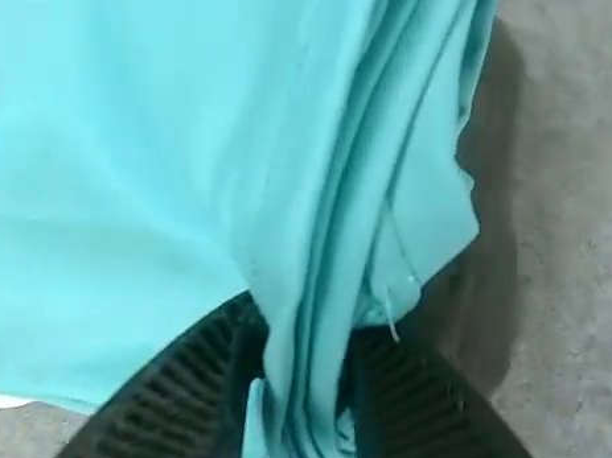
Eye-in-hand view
* **pixel (469, 370) → pixel (177, 372) length (millimetres):** 156
* **pixel (447, 345) distance from viewpoint (millimetres):** 228
* **range to pixel (177, 372) (millimetres):** 104
* **pixel (469, 370) vs pixel (481, 411) nearer camera:** pixel (481, 411)
* **pixel (440, 342) depth (millimetres):** 228
* **pixel (521, 115) range from camera (millimetres):** 210
* **camera range to pixel (498, 329) (millimetres):** 227
* **pixel (498, 329) / pixel (440, 342) distance (millimetres):** 23
